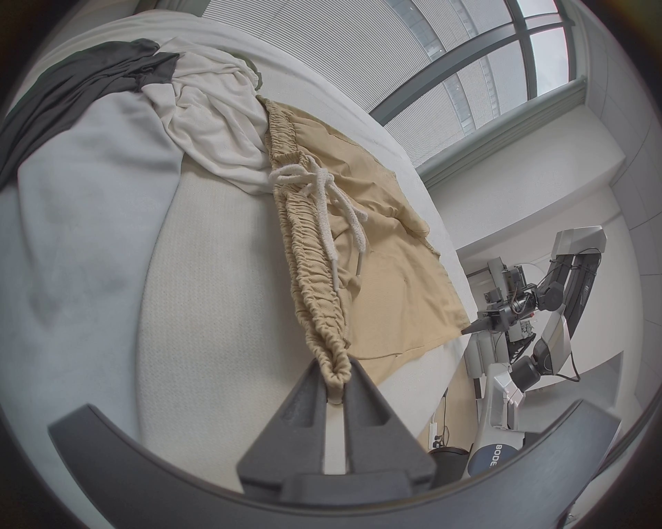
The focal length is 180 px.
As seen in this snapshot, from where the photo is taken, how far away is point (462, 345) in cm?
43.8

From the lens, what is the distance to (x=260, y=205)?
158 millimetres

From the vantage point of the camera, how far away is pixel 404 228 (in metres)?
0.33

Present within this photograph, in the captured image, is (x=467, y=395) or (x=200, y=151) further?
(x=467, y=395)

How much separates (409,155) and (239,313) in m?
1.89

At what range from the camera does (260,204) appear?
0.16 meters

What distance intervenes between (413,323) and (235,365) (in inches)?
9.18

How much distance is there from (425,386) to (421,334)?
0.288 ft

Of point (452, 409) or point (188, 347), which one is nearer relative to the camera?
point (188, 347)

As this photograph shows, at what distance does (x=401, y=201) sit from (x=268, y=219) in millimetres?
238

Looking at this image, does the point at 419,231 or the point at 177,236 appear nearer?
the point at 177,236

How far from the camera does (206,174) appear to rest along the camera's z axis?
128 millimetres

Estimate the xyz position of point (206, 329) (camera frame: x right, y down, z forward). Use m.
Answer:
(-0.074, 0.038, 0.089)

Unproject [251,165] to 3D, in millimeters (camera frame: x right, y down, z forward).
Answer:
(-77, -98, 153)

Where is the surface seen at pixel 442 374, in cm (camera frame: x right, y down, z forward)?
(21.9, 21.5, 27.9)

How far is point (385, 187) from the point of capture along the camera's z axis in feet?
0.91

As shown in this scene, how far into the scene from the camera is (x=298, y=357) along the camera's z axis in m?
0.12

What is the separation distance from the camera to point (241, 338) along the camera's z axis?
0.10 m

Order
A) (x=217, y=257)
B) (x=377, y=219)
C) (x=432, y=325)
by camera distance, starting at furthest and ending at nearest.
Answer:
1. (x=432, y=325)
2. (x=377, y=219)
3. (x=217, y=257)

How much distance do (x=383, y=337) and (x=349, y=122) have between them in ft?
1.96

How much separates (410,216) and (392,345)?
0.786ft

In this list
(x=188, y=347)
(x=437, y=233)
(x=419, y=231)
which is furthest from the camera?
(x=437, y=233)

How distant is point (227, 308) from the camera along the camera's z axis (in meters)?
0.10
